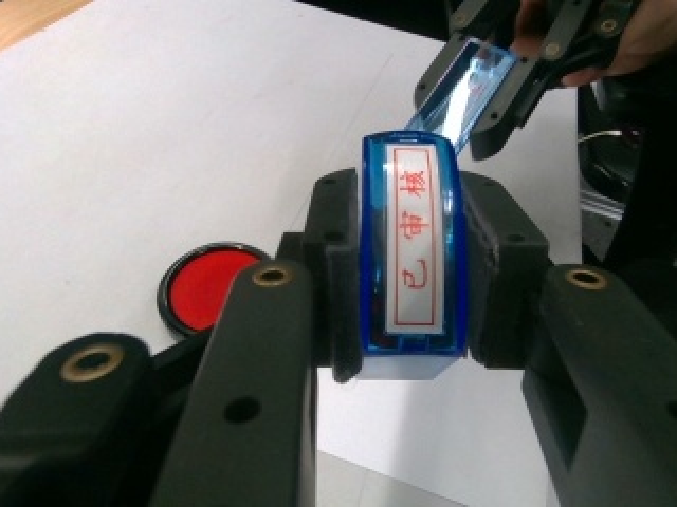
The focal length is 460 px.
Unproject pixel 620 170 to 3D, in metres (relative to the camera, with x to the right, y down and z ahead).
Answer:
(0.485, -0.144, 0.751)

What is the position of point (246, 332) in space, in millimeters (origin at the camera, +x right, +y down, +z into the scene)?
(-13, 11, 67)

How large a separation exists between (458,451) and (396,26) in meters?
0.492

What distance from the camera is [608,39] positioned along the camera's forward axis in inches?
6.64

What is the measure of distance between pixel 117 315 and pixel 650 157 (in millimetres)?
424

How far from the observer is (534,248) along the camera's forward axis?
81 mm

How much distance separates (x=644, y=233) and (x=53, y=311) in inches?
18.92

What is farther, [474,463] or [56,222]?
[56,222]

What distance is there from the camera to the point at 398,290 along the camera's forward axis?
3.85 inches

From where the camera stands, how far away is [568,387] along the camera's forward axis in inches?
2.94

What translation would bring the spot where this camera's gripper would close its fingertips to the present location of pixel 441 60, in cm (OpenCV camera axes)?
(3.1, -7.8, 8.7)

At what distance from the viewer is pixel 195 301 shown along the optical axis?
255 mm

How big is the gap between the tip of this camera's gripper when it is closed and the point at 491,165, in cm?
29.8

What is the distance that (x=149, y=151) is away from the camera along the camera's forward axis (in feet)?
1.135

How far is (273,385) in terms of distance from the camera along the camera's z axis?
57 millimetres

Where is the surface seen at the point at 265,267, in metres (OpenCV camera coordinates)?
(-0.013, 0.002, 0.084)

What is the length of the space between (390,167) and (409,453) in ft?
0.550

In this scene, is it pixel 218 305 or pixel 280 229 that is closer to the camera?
pixel 218 305

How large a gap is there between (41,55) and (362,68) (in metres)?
0.282

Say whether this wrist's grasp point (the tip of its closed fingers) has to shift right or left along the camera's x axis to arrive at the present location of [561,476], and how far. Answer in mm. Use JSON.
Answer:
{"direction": "right", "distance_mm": 23}

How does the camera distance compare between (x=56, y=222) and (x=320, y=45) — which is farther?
(x=320, y=45)

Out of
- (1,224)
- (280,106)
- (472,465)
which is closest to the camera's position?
(472,465)

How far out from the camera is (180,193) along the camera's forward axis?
321 millimetres

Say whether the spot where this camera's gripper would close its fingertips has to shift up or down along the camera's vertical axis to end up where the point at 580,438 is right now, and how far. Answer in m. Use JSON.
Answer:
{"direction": "down", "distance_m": 0.031}

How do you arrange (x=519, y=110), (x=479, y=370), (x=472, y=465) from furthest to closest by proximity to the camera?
(x=479, y=370)
(x=472, y=465)
(x=519, y=110)

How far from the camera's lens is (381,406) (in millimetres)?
236

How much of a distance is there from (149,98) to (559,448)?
1.317 feet
